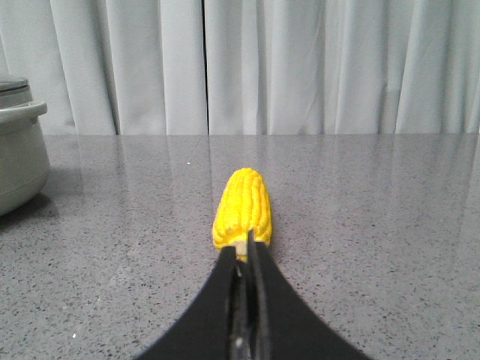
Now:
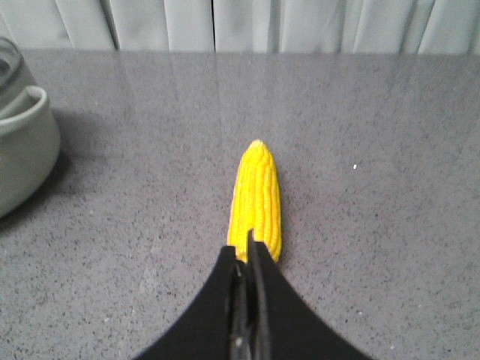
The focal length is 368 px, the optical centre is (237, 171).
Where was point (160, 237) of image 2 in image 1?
[140, 243]
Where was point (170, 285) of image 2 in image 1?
[146, 278]
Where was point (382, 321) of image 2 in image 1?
[393, 302]
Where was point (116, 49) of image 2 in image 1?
[117, 134]
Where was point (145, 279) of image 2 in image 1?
[118, 274]
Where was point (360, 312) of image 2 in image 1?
[366, 295]
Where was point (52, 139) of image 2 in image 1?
[41, 163]
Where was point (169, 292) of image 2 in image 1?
[143, 284]
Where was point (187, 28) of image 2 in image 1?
[183, 114]
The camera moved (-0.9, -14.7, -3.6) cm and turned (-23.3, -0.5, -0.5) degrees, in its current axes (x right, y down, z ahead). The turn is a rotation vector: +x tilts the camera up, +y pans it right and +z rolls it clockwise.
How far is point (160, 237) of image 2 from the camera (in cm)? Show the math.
In image 1: (140, 243)
Lens distortion: small
With the camera's turn undone = (140, 243) rotated by (23.3, 0.5, 0.5) degrees = (143, 90)
Disparity in y = 90 - 237 = -147 px
Pixels from centre = 90 - 171 = -81 px
Depth = (focal length * move down - pixels from centre * move ahead) / disparity = (368 * (-14.7) - (-81) * (-3.6)) / (-147) = (-5409.6 - 291.6) / (-147) = -5701.2 / (-147) = 38.8 cm
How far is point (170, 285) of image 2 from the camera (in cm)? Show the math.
In image 1: (146, 278)
Lens distortion: small
With the camera's turn undone = (146, 278) rotated by (23.3, 0.5, 0.5) degrees = (152, 124)
Disparity in y = 124 - 285 = -161 px
Pixels from centre = 124 - 171 = -47 px
Depth = (focal length * move down - pixels from centre * move ahead) / disparity = (368 * (-14.7) - (-47) * (-3.6)) / (-161) = (-5409.6 - 169.2) / (-161) = -5578.8 / (-161) = 34.7 cm
